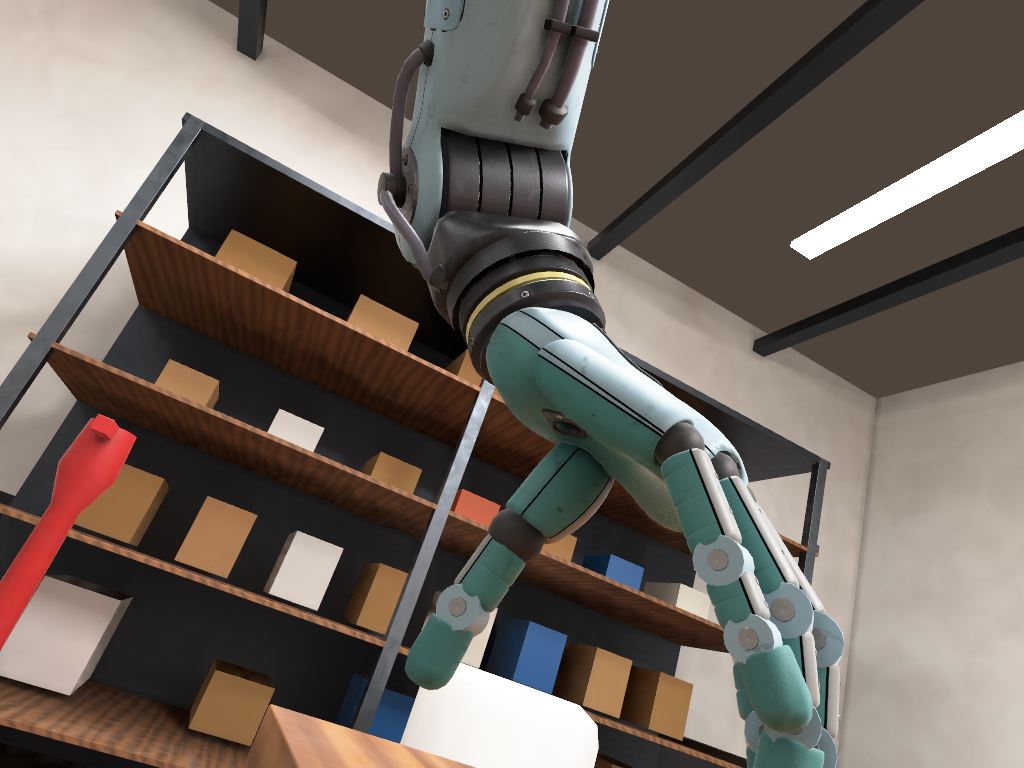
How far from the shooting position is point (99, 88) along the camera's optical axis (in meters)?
3.690

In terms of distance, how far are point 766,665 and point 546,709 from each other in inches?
79.29

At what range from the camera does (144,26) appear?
3.884 meters

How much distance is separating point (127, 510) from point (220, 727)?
937mm

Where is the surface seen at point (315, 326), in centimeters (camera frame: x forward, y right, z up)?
(283.2, -84.5, 24.7)

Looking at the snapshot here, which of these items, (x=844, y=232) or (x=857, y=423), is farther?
(x=857, y=423)

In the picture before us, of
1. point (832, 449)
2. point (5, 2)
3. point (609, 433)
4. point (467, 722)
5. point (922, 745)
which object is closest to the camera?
point (609, 433)

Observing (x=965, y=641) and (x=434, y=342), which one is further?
(x=965, y=641)

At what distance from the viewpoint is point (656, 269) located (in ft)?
16.511

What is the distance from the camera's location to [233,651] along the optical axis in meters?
3.105

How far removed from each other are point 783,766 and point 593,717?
2889 millimetres

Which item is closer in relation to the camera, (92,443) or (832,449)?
(92,443)

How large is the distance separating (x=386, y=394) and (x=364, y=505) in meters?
0.563

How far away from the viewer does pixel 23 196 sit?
11.150 ft

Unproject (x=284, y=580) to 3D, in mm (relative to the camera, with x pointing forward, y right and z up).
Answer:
(2826, -977, -844)

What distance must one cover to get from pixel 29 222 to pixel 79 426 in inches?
45.77

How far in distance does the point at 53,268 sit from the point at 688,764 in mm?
4610

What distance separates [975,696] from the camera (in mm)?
3985

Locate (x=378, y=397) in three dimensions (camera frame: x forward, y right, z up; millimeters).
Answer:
(3421, -694, -70)

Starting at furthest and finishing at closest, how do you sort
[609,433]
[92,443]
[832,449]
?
[832,449], [92,443], [609,433]

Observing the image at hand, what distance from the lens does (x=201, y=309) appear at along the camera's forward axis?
10.148 ft

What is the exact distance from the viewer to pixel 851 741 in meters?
4.542

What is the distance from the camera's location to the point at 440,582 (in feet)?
11.744
